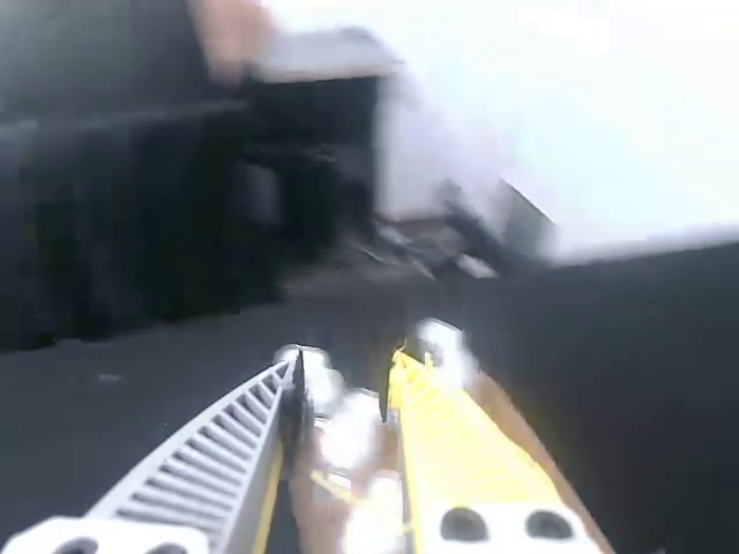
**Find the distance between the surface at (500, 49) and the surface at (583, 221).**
Roughly 53 centimetres

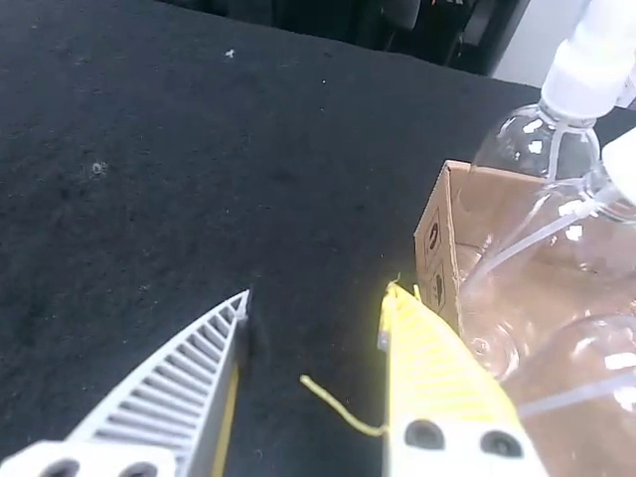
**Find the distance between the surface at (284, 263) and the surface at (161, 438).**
Roughly 16 centimetres

